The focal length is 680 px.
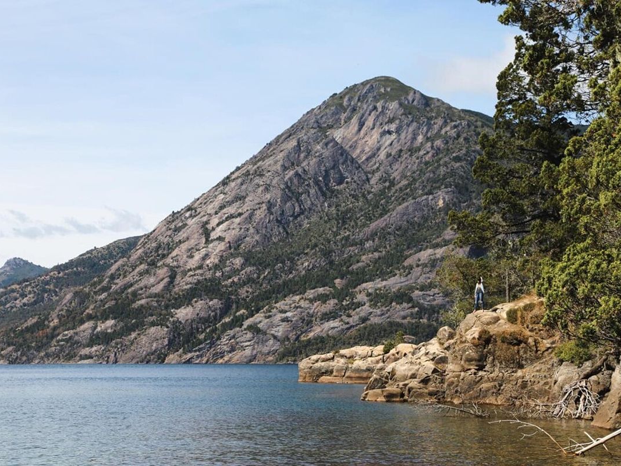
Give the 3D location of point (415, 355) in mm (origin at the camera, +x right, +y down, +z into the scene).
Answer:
(11087, 12838, 71467)

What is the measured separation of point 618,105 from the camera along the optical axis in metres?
31.2

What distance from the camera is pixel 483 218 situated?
52809 millimetres

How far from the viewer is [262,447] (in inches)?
1586

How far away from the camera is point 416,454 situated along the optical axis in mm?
35608

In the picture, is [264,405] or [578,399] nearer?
[578,399]

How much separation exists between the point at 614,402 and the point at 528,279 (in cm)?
3479

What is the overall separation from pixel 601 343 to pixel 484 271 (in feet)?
142

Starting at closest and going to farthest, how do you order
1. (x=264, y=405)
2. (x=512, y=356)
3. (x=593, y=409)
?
1. (x=593, y=409)
2. (x=512, y=356)
3. (x=264, y=405)

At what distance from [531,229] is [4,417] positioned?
49.4 metres

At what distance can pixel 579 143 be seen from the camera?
3877cm

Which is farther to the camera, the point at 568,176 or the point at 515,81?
the point at 515,81

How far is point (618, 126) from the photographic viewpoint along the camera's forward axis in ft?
96.8

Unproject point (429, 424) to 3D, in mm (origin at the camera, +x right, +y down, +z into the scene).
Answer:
(8285, 13387, 47396)

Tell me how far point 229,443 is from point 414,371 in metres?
30.1

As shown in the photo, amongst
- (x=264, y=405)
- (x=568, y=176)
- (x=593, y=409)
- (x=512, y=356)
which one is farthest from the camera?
(x=264, y=405)

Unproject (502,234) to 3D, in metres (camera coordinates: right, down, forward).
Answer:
(15.02, 0.11, 53.21)

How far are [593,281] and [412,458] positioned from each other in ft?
41.6

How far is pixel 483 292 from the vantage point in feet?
205

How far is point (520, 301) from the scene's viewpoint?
189ft

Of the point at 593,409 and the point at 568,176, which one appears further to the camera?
the point at 593,409

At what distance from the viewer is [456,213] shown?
2101 inches

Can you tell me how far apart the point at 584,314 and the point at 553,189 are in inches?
806
